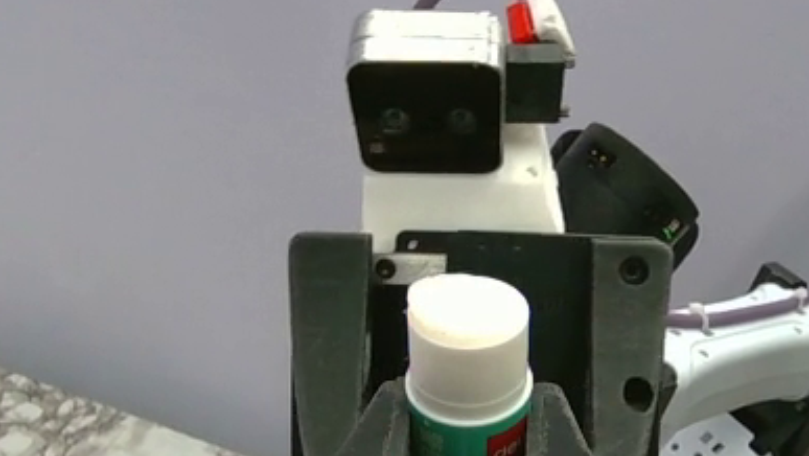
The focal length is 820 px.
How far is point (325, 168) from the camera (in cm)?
71.2
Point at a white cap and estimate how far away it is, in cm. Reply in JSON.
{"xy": [469, 321], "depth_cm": 11.5}
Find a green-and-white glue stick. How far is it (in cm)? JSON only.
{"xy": [469, 381], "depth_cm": 11.5}
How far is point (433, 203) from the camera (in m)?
0.239
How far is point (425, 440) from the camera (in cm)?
11.3
